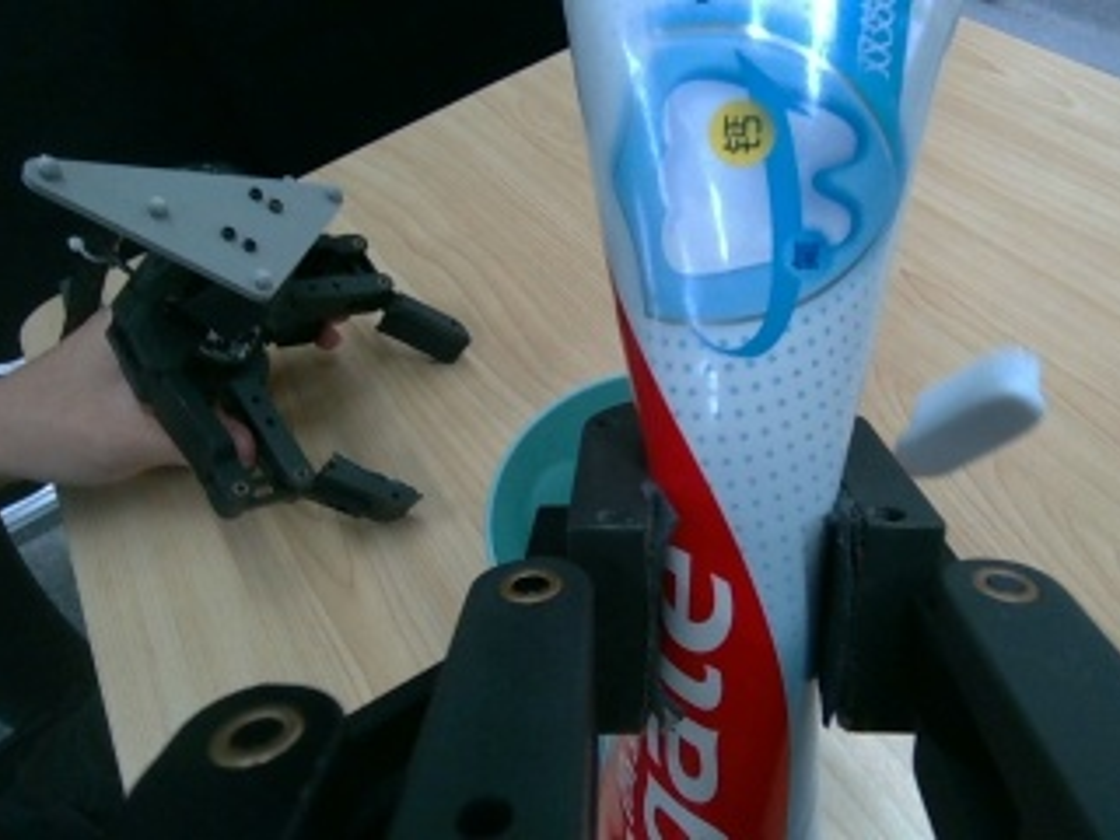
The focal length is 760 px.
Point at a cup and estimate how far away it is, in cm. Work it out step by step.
Position in the image: (537, 481)
Edges: (490, 557), (593, 381)
Apparent span = √((593 - 490)² + (557 - 381)²) = 204 px
Real span ≈ 5.9 cm
Distance = focal length · real span / apparent span = 760 · 5.9 / 204 = 22.0 cm
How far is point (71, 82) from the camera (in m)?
0.96
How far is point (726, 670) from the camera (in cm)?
8.2
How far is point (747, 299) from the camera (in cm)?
7.3
